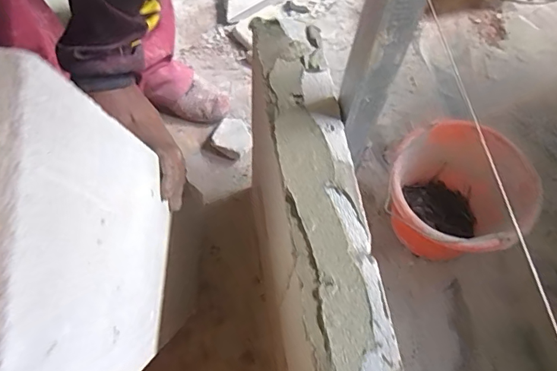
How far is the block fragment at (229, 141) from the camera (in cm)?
90.5
